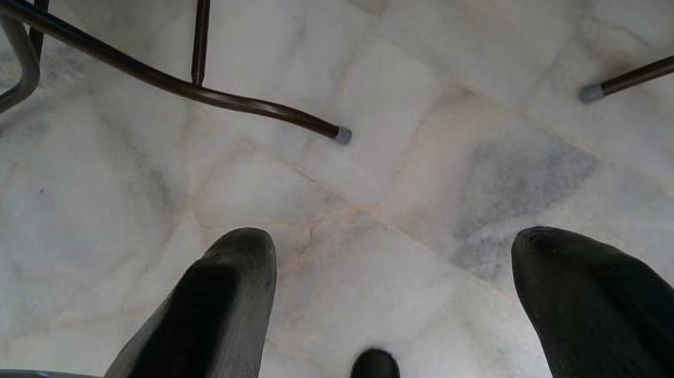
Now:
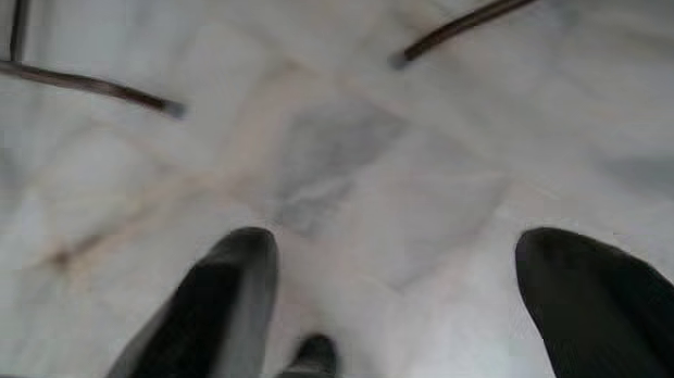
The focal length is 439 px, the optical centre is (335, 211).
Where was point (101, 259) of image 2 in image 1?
hidden
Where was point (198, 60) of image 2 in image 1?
[361, 82]
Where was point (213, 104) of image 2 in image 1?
[379, 131]
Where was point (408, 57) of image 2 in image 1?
[604, 92]
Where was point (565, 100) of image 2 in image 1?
out of view
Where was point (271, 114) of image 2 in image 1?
[444, 145]
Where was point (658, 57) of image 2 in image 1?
out of view
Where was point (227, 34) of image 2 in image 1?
[393, 56]
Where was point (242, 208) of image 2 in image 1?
[421, 247]
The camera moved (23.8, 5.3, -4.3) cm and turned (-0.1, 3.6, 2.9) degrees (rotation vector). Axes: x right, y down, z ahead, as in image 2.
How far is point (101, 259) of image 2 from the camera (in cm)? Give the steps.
Match in image 1: hidden, so can't triangulate
Estimated depth ≈ 71.0 cm
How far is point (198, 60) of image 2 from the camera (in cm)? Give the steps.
Match in image 1: (361, 82)
Lens distortion: small
With the camera's turn undone = (361, 82) rotated by (0.1, -3.6, -2.9) degrees = (327, 81)
Parallax in x = 327 - 198 = 129 px
Pixels from centre = 327 - 335 = -8 px
Depth = (focal length · move right - pixels from centre · move ahead) / parallax = (439 · 23.8 - (-8) · (-4.3)) / 129 = (10448.2 - 34.4) / 129 = 10413.8 / 129 = 80.7 cm
